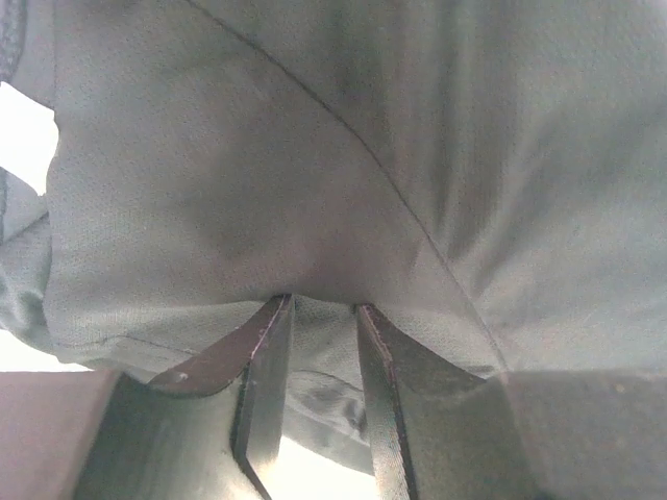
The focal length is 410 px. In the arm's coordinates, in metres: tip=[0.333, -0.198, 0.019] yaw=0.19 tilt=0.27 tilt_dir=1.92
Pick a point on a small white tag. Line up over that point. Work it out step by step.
Small white tag: at (28, 129)
Going straight down, the gripper lands at: (321, 303)
Offset right in the image ≈ -0.085 m
Offset up in the image ≈ 0.062 m
Image right, in the arm's axes = (cos(yaw), sin(yaw)) = (cos(0.19), sin(0.19)) = (0.982, 0.189)
Image up, in the arm's axes = (-sin(yaw), cos(yaw)) = (-0.189, 0.982)
Move = offset right × image right + offset up × image up = -0.085 × (0.982, 0.189) + 0.062 × (-0.189, 0.982) = (-0.095, 0.045) m
Goal = tip + move = (0.333, -0.198) + (-0.095, 0.045) = (0.238, -0.153) m
Distance to move = √((-0.095)² + 0.045²) = 0.105 m
Lined up before the move (within 0.02 m)? 0.105 ≥ 0.02, so no
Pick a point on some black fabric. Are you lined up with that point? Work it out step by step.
Black fabric: at (443, 161)
Going straight down, the gripper lands at: (321, 303)
Offset right in the image ≈ 0.034 m
Offset up in the image ≈ 0.056 m
Image right, in the arm's axes = (cos(yaw), sin(yaw)) = (cos(0.19), sin(0.19)) = (0.982, 0.189)
Image up, in the arm's axes = (-sin(yaw), cos(yaw)) = (-0.189, 0.982)
Move = offset right × image right + offset up × image up = 0.034 × (0.982, 0.189) + 0.056 × (-0.189, 0.982) = (0.023, 0.061) m
Goal = tip + move = (0.333, -0.198) + (0.023, 0.061) = (0.356, -0.137) m
Distance to move = √(0.023² + 0.061²) = 0.065 m
Lined up (within 0.02 m)? 0.065 ≥ 0.02, so no
